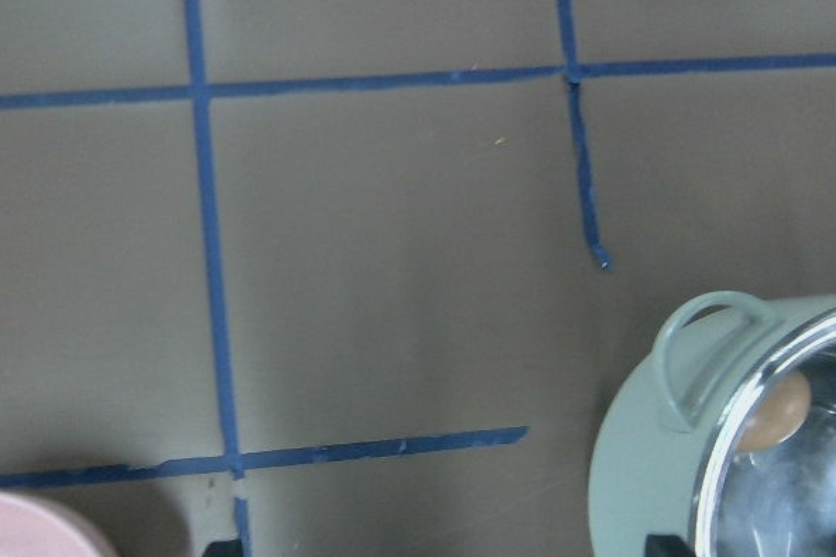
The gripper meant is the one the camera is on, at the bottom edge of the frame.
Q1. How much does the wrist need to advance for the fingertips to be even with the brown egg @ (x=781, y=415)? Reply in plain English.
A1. Still 19.4 cm.

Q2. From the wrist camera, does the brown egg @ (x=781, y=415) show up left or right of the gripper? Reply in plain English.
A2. Pretty sure it's right.

